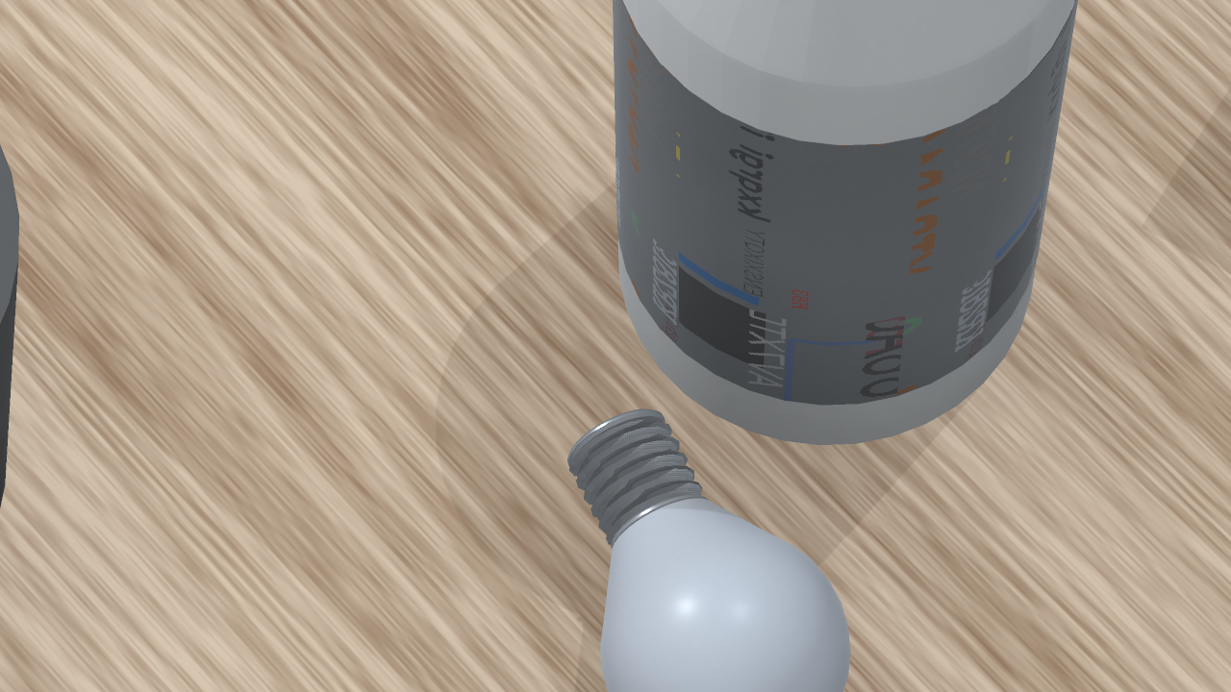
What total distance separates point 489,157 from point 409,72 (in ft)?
0.067

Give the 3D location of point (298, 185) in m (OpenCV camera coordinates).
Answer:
(-0.051, -0.026, 0.762)

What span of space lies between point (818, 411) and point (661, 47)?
9.6cm

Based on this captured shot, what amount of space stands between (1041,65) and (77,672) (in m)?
0.181

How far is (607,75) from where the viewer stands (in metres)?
0.771

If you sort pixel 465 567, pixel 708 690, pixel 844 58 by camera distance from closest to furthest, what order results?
pixel 844 58, pixel 708 690, pixel 465 567

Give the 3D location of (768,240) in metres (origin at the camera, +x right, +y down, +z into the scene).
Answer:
(0.022, -0.015, 0.682)

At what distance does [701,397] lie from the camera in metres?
0.742

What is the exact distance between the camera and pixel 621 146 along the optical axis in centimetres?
70.5

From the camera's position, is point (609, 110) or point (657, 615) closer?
point (657, 615)

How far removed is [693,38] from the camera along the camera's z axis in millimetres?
642

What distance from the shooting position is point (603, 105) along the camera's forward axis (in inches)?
30.25

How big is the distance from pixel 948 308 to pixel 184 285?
0.419ft

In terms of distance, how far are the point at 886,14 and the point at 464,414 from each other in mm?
139

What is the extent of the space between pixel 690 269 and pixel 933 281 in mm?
37

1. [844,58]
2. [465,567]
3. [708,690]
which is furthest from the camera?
[465,567]

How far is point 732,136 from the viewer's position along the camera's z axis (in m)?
0.659

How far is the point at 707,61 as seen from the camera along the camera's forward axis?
645 millimetres

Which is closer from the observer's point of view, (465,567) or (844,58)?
(844,58)

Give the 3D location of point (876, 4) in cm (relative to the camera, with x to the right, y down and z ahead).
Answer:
(3.5, -4.6, 63.0)

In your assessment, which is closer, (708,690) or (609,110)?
(708,690)

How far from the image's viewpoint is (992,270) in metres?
0.708

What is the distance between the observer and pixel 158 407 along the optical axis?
74.6 centimetres
